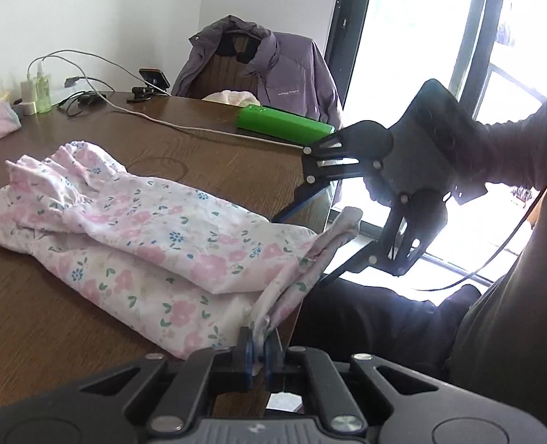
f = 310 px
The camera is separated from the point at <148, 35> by 95 cm.
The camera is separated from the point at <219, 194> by 33 cm.
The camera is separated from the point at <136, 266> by 20 cm.
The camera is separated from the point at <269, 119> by 50 cm.
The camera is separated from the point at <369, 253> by 25 cm.
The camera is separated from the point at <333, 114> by 98 cm.
